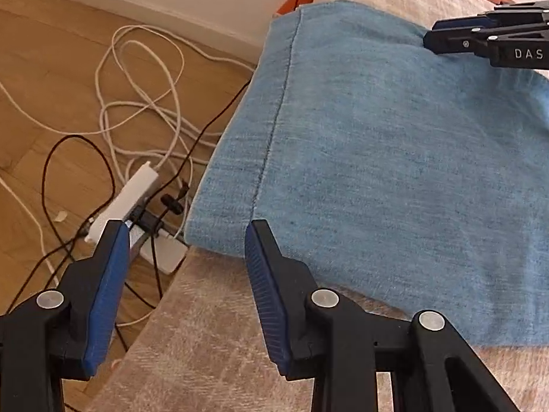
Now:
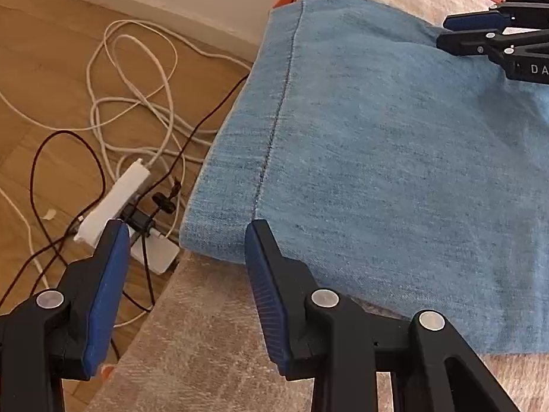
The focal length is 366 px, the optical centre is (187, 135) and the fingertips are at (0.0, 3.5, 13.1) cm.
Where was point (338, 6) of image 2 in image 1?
[335, 13]
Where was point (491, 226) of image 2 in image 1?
[481, 223]
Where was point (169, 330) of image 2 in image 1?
[175, 318]
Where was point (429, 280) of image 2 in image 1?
[417, 273]
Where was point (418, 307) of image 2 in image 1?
[408, 299]
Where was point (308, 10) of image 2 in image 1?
[306, 18]
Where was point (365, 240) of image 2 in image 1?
[355, 235]
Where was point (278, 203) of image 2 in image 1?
[275, 202]
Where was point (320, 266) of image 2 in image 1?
[312, 259]
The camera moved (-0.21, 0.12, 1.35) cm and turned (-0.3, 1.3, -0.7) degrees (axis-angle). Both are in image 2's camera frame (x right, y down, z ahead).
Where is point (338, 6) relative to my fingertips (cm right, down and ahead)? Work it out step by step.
Match in image 1: (335, 13)
Lens distortion: large, but it mostly cancels out here
Corrected for the turn = (335, 13) rotated by (0.3, -1.3, 0.7) degrees = (327, 14)
Parallax in x = 327 - 338 = -11 px
Pixels from centre = 327 - 187 = 140 px
Depth = (focal length * move right - pixels from centre * move ahead) / parallax = (366 * (-0.21) - 140 * 1.35) / (-11) = (-76.86 - 189) / (-11) = -265.86 / (-11) = 24.2 cm
Right of the camera ≈ 11.1 cm
Down from the camera ≈ -9.5 cm
Offset = (right, down, depth) - fingertips = (11.1, -9.5, 24.2) - (0.0, 3.5, 13.1) = (11.1, -13.0, 11.1) cm
Between the fingers? no
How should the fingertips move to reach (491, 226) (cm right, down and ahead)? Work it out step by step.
Match in image 1: (481, 223)
Lens distortion: too large to triangulate
Depth ≈ 13.3 cm
Right of the camera ≈ 15.4 cm
Down from the camera ≈ 4.6 cm
Offset = (right, down, depth) - fingertips = (15.4, 4.6, 13.3) - (0.0, 3.5, 13.1) = (15.4, 1.1, 0.2) cm
Between the fingers? no
